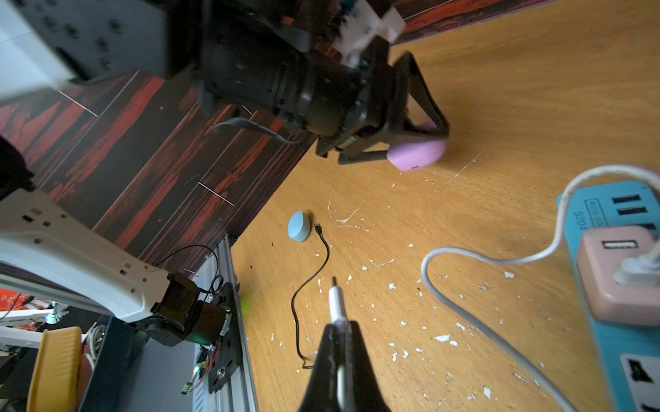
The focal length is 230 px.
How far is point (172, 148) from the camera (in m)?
0.57
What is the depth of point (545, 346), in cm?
17.3
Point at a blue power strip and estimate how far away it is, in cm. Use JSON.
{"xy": [607, 210], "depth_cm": 16.8}
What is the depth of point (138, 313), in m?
0.33
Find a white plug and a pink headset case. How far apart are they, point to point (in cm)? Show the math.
White plug: pixel (337, 299), depth ≈ 10.2 cm
Pink headset case: pixel (418, 155), depth ≈ 23.2 cm
Offset across the image ≈ 11.9 cm
Depth offset = 23.2 − 10.2 = 13.0 cm
Straight-line distance = √(offset across the image² + depth offset²) = √(11.9² + 13.0²) = 17.6 cm
